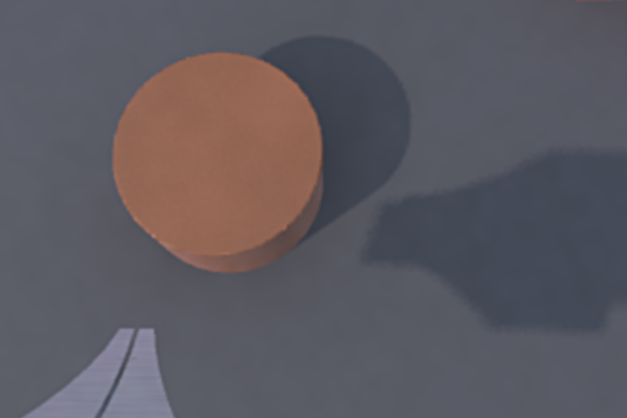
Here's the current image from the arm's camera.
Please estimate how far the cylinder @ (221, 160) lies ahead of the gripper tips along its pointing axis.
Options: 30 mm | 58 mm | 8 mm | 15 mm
58 mm

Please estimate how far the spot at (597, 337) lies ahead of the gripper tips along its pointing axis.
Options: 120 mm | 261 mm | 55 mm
55 mm

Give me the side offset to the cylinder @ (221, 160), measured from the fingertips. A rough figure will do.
Right: 14 mm.

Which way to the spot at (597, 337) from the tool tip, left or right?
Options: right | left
right

